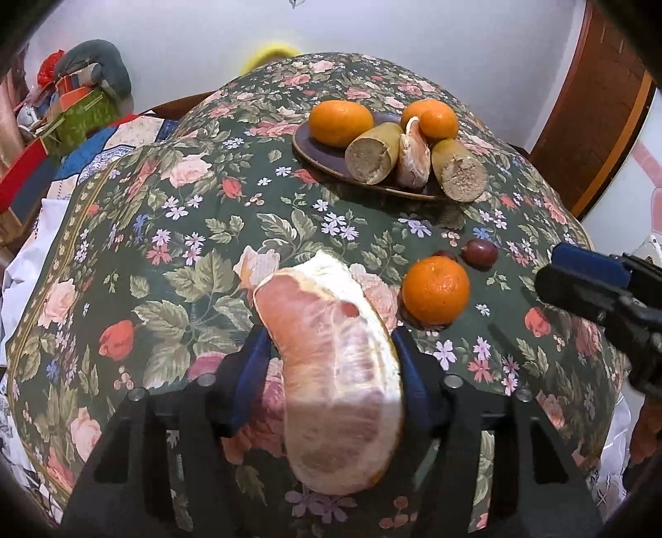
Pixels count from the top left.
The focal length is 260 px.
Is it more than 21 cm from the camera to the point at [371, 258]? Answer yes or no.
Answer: no
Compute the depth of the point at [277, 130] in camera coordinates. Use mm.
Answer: 259 mm
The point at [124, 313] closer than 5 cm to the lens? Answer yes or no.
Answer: no
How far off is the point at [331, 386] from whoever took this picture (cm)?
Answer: 9.2 cm
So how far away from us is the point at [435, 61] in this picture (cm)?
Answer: 107.2 cm
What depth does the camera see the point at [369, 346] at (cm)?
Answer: 10.1 cm
